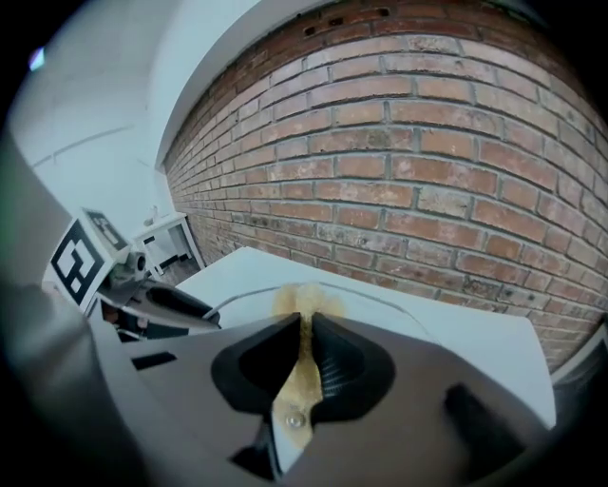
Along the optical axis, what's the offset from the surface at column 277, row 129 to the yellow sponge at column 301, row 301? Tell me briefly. Around -9.5 inches, I think.
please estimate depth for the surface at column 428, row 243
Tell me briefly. Estimated at 10.6 inches.
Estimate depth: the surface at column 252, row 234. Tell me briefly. 25.4 inches.
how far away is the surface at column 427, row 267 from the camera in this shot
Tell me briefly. About 11.3 inches.
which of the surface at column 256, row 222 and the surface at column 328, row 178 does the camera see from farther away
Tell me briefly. The surface at column 256, row 222 lies farther out.
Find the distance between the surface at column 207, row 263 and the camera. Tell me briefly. Roughly 57.2 inches from the viewpoint.
